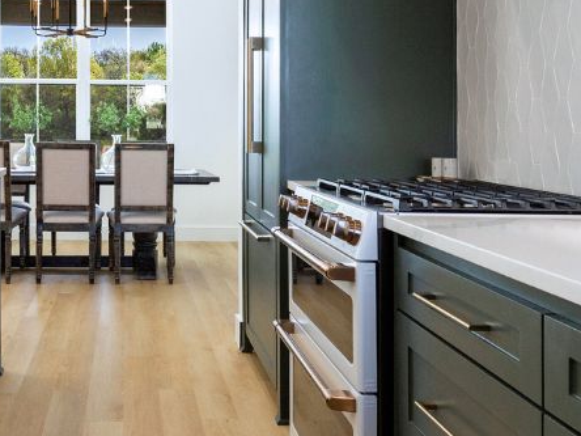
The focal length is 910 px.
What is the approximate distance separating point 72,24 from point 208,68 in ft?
4.90

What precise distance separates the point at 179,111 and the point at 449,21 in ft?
18.7

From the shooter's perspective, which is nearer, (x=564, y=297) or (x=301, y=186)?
(x=564, y=297)

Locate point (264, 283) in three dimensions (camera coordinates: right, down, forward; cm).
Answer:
(-10, 25, 354)

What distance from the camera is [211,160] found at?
869 cm

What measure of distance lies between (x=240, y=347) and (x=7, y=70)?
5153 millimetres

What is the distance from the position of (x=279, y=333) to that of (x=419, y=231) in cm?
125

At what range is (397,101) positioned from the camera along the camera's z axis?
310 cm

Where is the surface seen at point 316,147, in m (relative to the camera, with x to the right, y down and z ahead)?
(0.07, -0.23, 3.05)

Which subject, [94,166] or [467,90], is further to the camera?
[94,166]

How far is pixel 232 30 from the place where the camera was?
8.61 metres

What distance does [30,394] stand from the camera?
339cm

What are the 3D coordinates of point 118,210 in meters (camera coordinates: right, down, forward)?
(-1.19, -0.06, 6.22)

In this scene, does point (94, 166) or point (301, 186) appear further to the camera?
point (94, 166)

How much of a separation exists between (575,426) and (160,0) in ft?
26.1

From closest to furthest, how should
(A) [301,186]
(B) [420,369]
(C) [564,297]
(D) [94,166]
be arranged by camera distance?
(C) [564,297], (B) [420,369], (A) [301,186], (D) [94,166]

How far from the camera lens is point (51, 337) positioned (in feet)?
14.5

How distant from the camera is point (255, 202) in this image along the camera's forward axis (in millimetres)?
3714

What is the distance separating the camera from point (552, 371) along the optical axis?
1.22 meters

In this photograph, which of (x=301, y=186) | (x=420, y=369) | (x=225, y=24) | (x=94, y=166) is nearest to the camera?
(x=420, y=369)

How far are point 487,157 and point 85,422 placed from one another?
1578mm

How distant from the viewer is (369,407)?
1.94 meters

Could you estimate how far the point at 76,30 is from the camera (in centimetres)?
672
